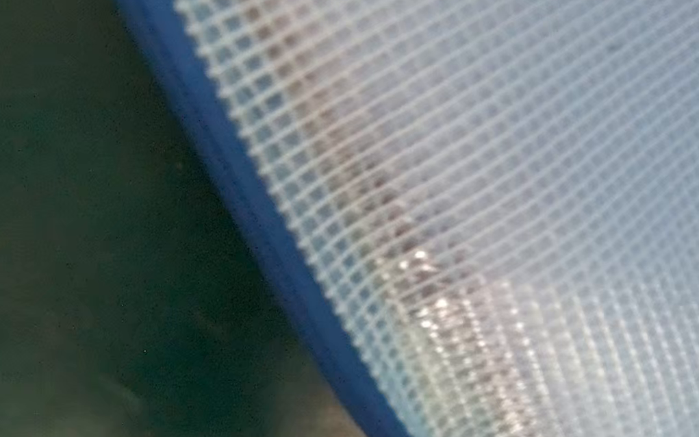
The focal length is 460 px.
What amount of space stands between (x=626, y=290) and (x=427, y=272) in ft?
0.140

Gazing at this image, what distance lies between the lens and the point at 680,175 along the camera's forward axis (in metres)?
0.109

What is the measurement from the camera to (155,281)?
0.084 metres

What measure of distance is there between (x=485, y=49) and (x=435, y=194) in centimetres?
2.4

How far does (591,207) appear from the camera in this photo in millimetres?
101

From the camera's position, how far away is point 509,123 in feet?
0.303

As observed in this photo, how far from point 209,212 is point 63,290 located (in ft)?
0.105

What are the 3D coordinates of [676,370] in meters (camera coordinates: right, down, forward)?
(0.063, 0.030, 0.110)

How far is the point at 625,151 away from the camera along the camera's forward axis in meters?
0.104

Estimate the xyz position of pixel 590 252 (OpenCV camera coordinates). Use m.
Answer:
(0.043, 0.007, 0.101)

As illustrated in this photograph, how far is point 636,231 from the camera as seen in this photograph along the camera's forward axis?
105 mm

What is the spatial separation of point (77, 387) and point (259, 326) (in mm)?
39

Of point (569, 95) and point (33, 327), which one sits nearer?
point (33, 327)

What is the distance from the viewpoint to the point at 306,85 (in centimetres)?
8.0

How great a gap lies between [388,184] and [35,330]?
2.81 inches

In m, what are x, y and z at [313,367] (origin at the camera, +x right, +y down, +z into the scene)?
(-0.008, 0.030, 0.097)

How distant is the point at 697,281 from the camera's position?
0.365 feet

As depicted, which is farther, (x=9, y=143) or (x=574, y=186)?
(x=574, y=186)

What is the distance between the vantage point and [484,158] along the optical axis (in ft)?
0.296

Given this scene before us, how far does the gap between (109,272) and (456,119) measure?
0.068 m

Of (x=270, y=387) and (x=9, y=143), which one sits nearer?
(x=9, y=143)
